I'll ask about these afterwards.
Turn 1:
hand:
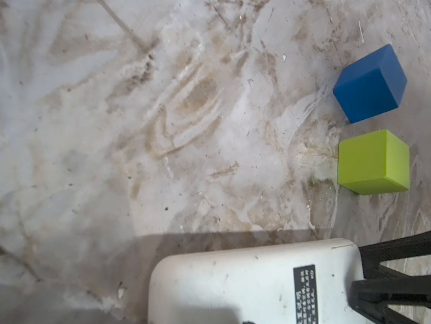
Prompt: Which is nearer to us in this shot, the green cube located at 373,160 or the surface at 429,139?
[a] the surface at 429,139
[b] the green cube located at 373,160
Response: b

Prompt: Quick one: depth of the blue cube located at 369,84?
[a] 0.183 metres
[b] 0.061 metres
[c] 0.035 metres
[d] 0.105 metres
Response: a

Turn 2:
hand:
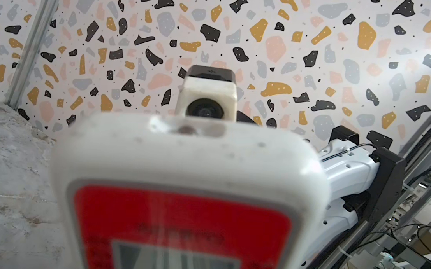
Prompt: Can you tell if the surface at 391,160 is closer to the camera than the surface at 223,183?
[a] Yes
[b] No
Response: b

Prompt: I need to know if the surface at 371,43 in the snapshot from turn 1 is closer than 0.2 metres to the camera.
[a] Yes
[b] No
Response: b

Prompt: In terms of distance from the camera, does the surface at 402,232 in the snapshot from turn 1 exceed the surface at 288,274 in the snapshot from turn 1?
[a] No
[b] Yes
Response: b

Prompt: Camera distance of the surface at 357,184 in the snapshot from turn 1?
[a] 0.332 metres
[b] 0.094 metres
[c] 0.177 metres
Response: c

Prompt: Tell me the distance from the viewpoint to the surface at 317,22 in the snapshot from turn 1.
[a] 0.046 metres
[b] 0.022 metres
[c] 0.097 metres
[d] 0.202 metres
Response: d

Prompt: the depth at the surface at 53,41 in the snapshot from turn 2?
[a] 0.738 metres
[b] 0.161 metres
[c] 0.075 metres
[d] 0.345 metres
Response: a

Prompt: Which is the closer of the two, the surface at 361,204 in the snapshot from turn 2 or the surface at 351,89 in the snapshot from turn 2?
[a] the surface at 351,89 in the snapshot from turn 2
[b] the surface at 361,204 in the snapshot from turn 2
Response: b

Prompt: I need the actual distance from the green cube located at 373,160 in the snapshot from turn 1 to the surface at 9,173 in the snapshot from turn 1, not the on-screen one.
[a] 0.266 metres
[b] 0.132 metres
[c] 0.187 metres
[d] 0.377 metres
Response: c

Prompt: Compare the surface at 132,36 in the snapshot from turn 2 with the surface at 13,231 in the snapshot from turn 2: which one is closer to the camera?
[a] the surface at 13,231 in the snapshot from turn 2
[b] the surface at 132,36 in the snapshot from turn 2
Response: a

